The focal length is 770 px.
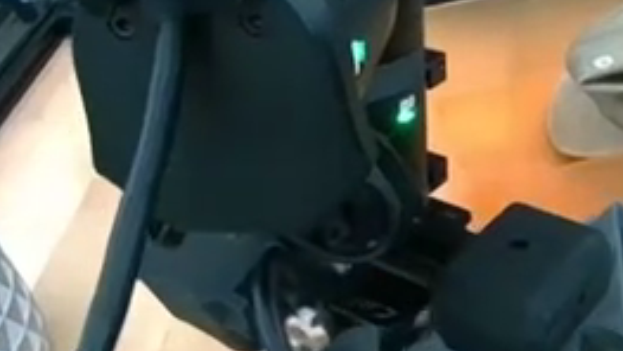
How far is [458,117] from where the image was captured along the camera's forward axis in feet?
1.813

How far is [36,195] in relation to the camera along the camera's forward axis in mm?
554

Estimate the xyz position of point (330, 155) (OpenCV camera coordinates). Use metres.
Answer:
(0.005, -0.004, 0.170)

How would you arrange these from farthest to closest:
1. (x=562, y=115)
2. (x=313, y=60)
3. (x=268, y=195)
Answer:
(x=562, y=115)
(x=268, y=195)
(x=313, y=60)

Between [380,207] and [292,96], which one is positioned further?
[380,207]

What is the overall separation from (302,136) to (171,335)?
284mm

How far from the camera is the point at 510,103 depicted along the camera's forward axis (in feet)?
1.812

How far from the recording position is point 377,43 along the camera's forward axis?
0.176 m

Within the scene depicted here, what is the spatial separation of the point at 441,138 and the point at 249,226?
36.8 cm

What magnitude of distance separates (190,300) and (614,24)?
23.1 cm

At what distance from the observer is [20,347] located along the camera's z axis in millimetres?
392

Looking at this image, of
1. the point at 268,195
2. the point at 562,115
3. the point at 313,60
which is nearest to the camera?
the point at 313,60

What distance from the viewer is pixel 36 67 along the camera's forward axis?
69.9 centimetres

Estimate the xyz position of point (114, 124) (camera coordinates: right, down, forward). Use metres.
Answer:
(-0.044, -0.011, 0.183)

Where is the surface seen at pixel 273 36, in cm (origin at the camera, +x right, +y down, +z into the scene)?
(-0.7, -2.8, 16.0)

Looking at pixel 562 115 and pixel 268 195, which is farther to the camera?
pixel 562 115

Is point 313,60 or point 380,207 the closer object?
point 313,60

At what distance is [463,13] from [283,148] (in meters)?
0.391

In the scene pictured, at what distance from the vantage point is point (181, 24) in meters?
0.165

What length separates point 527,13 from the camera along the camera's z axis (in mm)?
532

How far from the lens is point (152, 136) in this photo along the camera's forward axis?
169 millimetres

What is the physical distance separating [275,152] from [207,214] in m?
0.027

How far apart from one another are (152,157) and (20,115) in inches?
20.35
